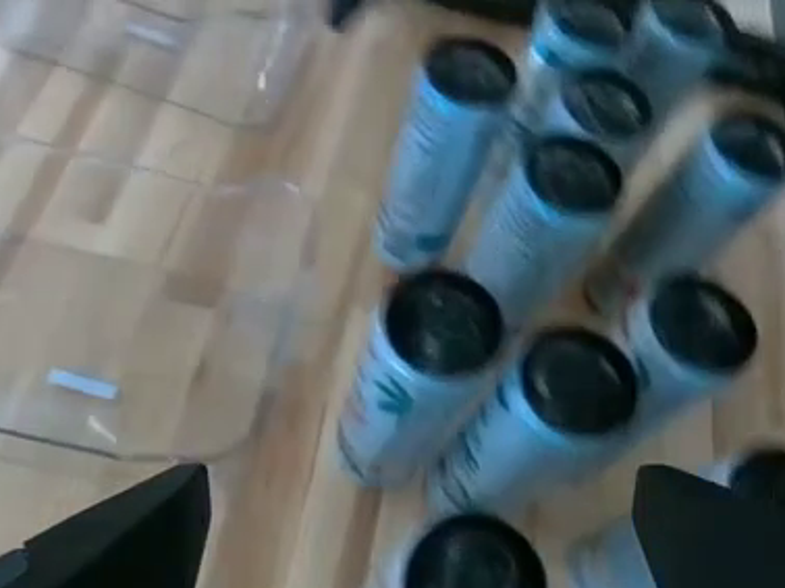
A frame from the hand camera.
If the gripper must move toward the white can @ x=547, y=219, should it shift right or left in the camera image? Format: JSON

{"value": "right"}

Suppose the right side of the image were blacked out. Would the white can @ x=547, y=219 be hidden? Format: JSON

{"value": "yes"}

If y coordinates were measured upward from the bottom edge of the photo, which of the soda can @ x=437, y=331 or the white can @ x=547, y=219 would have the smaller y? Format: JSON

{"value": "the soda can"}

